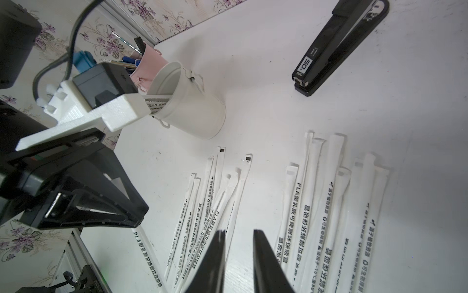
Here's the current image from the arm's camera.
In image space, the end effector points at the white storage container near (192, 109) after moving up.
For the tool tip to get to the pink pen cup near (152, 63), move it 20 cm left, 8 cm up and 36 cm forward.
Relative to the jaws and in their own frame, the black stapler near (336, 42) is 13 cm right, 10 cm up and 18 cm forward.
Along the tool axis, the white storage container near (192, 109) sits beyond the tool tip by 20 cm.
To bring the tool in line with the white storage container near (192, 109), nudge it left.
